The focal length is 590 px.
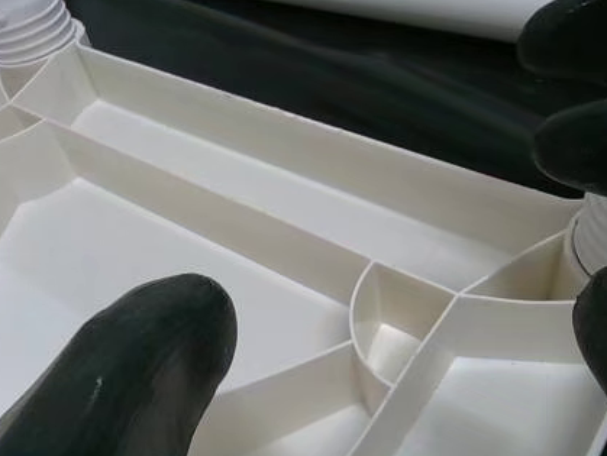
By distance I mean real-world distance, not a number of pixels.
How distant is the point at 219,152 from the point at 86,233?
3.03 inches

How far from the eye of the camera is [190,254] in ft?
0.84

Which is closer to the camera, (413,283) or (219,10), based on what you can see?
(413,283)

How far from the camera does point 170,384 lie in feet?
0.25

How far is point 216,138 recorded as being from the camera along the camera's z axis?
0.31 meters

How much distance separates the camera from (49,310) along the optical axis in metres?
0.25

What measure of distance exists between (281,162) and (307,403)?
13.4cm

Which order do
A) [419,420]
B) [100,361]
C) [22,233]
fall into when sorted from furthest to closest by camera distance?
[22,233] > [419,420] > [100,361]

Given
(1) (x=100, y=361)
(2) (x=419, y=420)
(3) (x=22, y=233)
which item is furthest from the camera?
(3) (x=22, y=233)

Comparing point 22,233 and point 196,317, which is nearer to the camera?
point 196,317

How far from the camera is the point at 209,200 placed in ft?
0.82

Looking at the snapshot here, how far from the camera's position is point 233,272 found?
0.802 ft

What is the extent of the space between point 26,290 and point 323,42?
0.22 meters

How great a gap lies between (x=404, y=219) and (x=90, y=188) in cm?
15.9

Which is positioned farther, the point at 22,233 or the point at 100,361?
the point at 22,233

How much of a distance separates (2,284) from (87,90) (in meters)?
0.14

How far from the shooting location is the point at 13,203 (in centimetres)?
30.0

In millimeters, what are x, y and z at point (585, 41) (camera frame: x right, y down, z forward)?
(73, -49, 149)

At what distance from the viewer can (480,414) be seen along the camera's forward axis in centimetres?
17.3

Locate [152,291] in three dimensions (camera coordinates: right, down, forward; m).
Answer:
(-0.022, 0.009, 0.089)

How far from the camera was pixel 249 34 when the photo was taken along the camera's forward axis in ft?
1.29

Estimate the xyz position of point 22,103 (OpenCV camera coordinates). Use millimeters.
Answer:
(-149, -66, 329)
